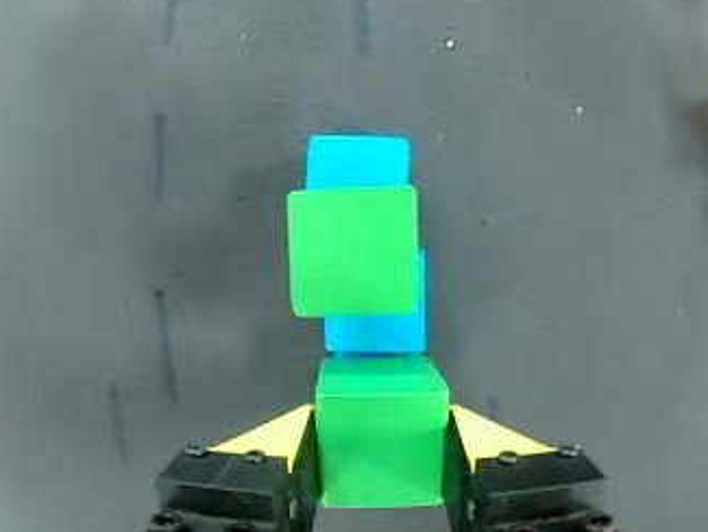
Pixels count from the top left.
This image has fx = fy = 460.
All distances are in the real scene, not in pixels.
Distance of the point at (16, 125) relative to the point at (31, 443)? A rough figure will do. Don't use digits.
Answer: Seventeen centimetres.
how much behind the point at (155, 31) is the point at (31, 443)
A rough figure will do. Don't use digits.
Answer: Three centimetres.
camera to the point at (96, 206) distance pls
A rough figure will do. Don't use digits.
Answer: Eighteen centimetres.
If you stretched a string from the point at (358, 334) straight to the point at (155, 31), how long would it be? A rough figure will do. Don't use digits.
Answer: Fifteen centimetres.
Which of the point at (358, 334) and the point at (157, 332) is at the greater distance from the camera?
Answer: The point at (157, 332).
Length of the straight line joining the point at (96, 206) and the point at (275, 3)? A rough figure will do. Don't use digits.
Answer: Eleven centimetres.
